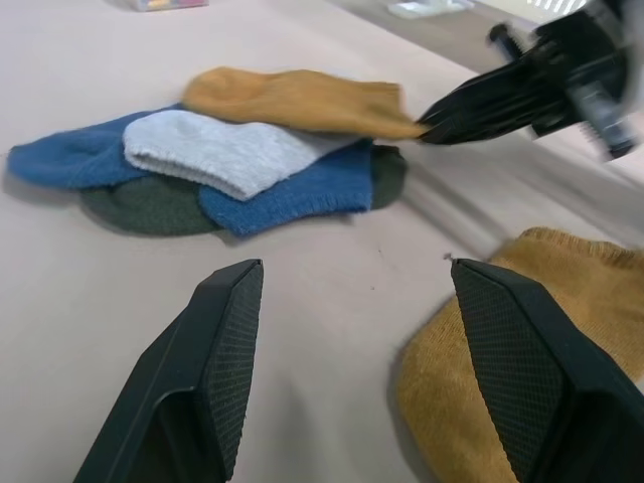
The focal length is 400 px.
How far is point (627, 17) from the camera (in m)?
0.187
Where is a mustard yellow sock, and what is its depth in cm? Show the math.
Position in the image: (298, 100)
Opposite edges: (187, 86), (403, 111)
Size in pixels = sqrt((403 - 187)^2 + (111 - 86)^2) = 217 px
Actual size: about 15.2 cm
Distance = focal length * actual size / size in pixels = 400 * 15.2 / 217 = 28.0 cm
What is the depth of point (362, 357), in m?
0.164
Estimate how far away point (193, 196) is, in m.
0.211
